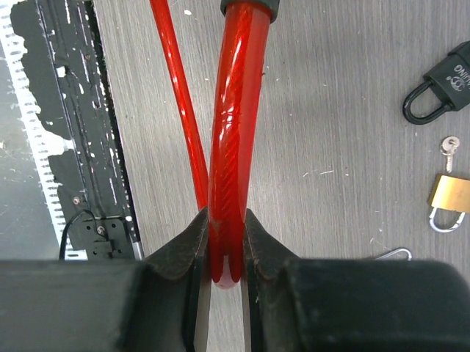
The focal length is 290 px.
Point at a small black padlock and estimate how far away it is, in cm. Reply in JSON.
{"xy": [448, 80], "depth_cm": 30.1}
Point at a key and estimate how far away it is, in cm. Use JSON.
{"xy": [449, 146], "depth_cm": 33.6}
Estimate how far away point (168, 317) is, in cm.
5.3
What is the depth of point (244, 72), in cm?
9.0
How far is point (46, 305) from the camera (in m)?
0.03
